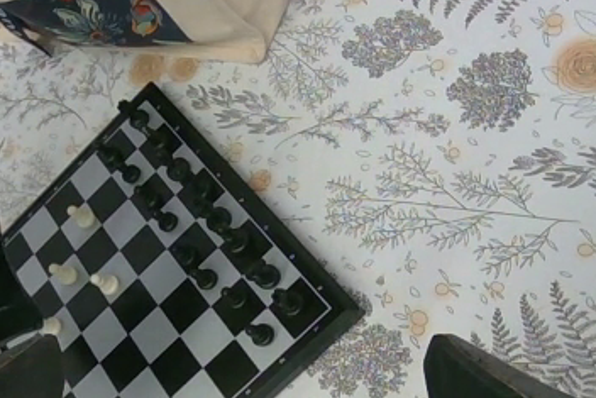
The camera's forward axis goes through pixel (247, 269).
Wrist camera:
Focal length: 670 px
> How would the fingertips need to move, in inches along the camera axes x forward, y right, z up, to reach the white pawn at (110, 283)? Give x, y, z.
(14.6, -4.1, 0.3)
